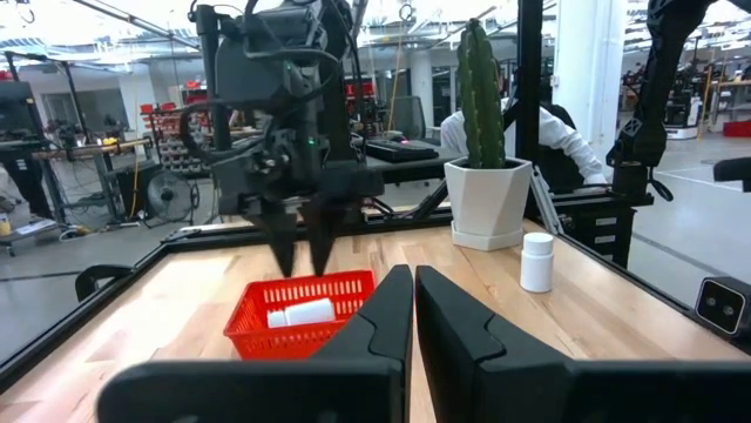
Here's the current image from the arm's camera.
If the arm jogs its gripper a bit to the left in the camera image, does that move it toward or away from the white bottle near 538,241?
Away from.

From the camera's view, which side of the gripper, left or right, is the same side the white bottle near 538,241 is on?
Right.

